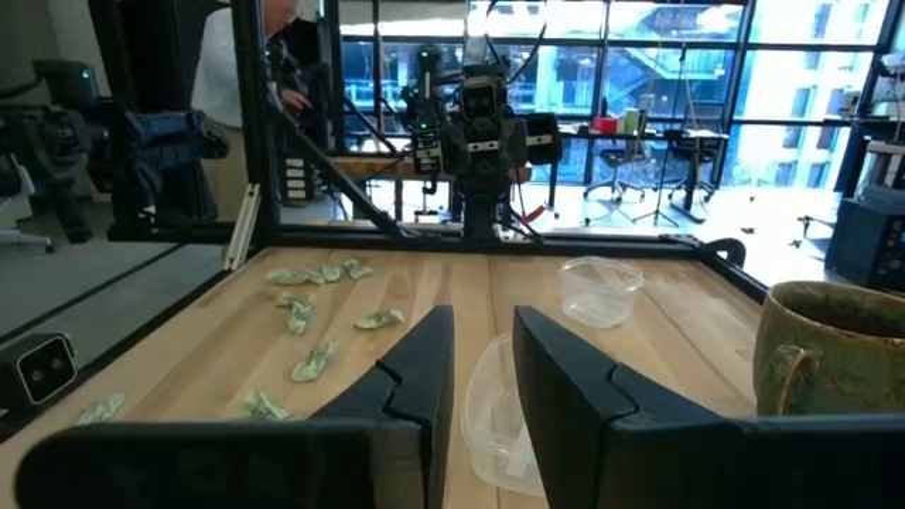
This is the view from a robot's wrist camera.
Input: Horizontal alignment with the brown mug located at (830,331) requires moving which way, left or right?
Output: right
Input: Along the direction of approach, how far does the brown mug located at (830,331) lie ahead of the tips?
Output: 16 cm
